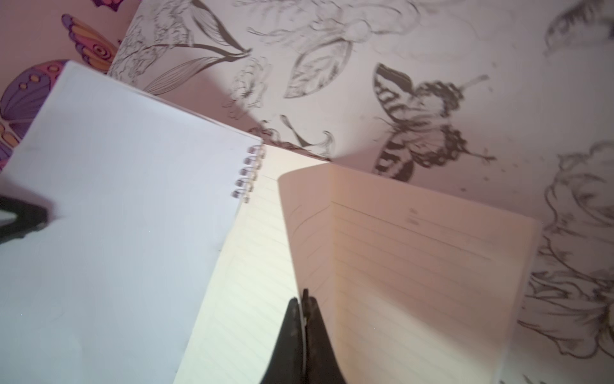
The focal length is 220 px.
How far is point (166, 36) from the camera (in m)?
0.33
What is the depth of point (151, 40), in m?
0.34
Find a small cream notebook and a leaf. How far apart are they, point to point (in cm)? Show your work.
Small cream notebook: pixel (410, 260), depth: about 13.0 cm
Leaf: pixel (320, 64), depth: about 18.6 cm
Gap across the image: about 14.8 cm
Depth gap = 18.6 - 13.0 = 5.6 cm
Straight-line distance = sqrt(gap across the image^2 + depth gap^2) = sqrt(14.8^2 + 5.6^2) = 15.8 cm
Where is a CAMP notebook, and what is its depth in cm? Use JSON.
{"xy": [131, 168], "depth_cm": 18.1}
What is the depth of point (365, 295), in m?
0.14
